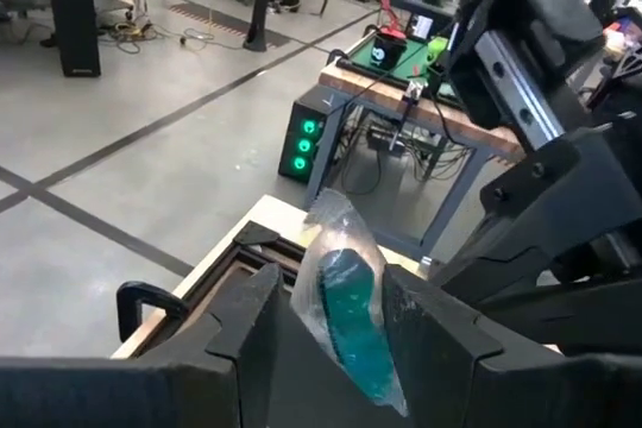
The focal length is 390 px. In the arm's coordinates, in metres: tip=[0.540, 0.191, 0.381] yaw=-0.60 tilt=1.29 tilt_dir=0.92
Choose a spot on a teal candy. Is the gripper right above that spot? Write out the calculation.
Teal candy: pixel (348, 310)
Going straight down, the gripper lands at: (336, 284)
Gap right in the image ≈ 0.003 m
Gap up in the image ≈ -0.009 m
Image right, in the arm's axes = (cos(yaw), sin(yaw)) = (cos(-0.60), sin(-0.60)) = (0.825, -0.565)
Image up, in the arm's axes = (-sin(yaw), cos(yaw)) = (0.565, 0.825)
Move = gap right · image right + gap up · image up = 0.003 · (0.825, -0.565) + (-0.009) · (0.565, 0.825) = (-0.003, -0.009) m
Goal = tip + move = (0.540, 0.191) + (-0.003, -0.009) = (0.537, 0.182) m
Distance to move = √((-0.003)² + (-0.009)²) = 0.009 m
Lined up (within 0.02 m)? 0.009 < 0.02, so yes
